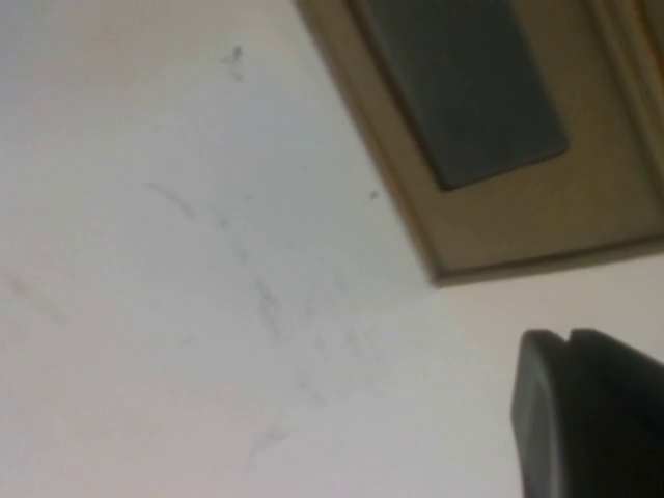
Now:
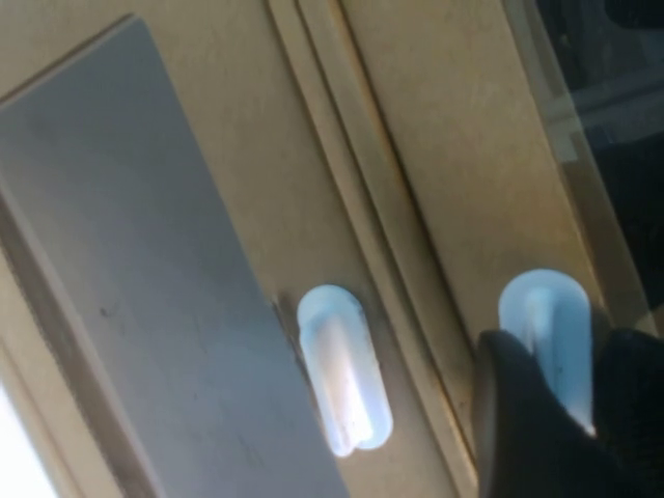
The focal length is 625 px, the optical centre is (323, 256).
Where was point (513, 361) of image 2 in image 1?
on the gripper
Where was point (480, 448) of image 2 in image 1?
on the gripper
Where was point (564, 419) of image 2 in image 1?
on the gripper
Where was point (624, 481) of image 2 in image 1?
on the gripper
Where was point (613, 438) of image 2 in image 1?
on the gripper
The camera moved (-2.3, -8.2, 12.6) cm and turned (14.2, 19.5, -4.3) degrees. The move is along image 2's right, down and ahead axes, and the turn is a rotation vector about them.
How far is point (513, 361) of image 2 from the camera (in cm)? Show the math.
In image 1: it moves with the camera, so can't triangulate
Depth ~ 9.9 cm
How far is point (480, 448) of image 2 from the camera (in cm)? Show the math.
In image 1: it moves with the camera, so can't triangulate
Depth ~ 11.1 cm
